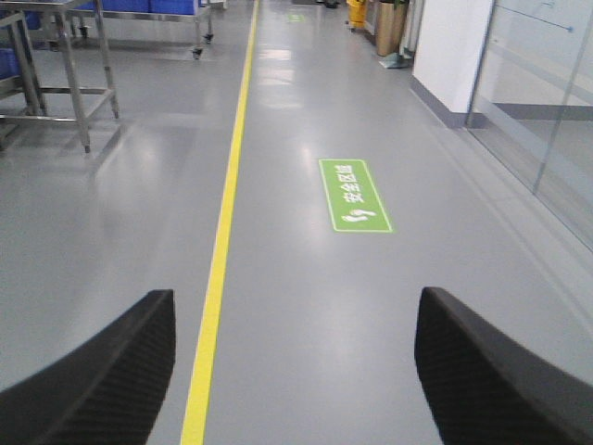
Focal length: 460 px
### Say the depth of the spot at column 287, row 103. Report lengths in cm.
355.7

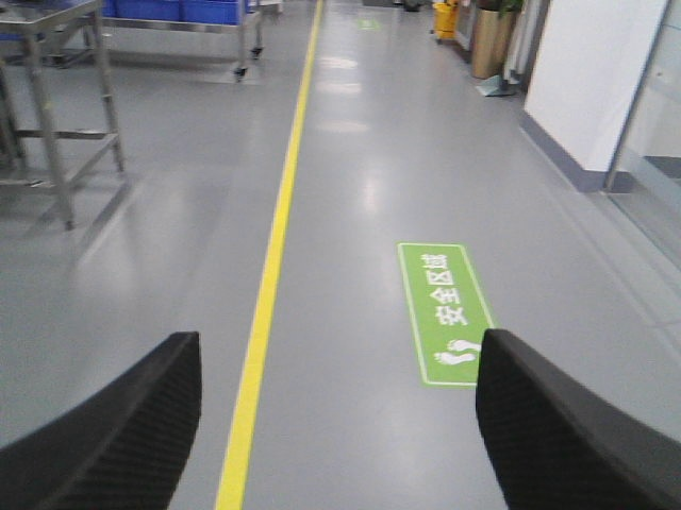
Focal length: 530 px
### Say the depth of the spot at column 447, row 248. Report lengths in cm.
214.4

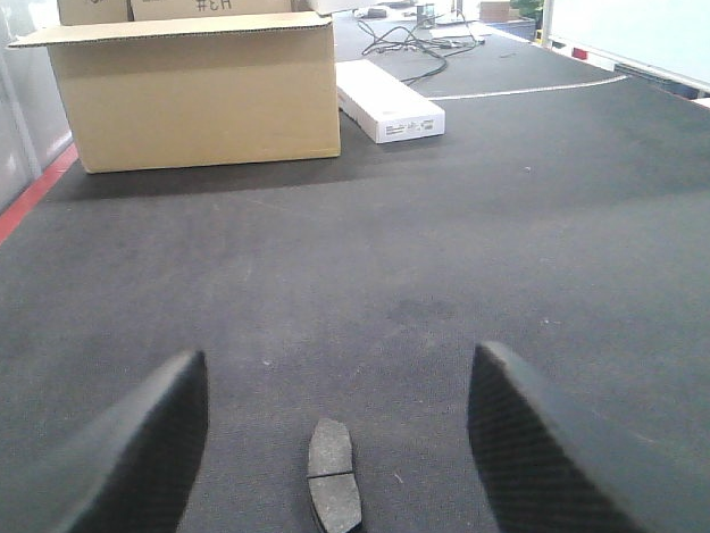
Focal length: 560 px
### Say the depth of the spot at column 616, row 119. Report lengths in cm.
110.9

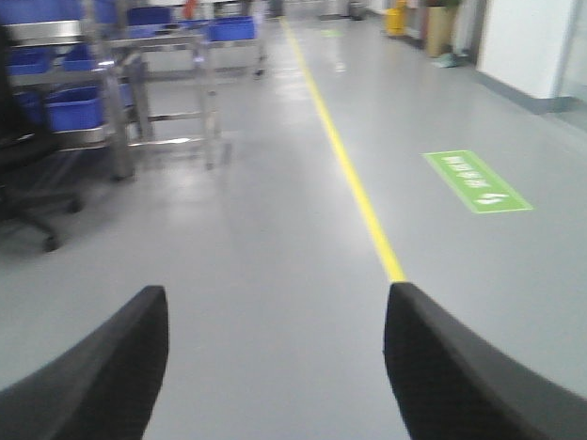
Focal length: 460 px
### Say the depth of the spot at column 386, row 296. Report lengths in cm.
169.5

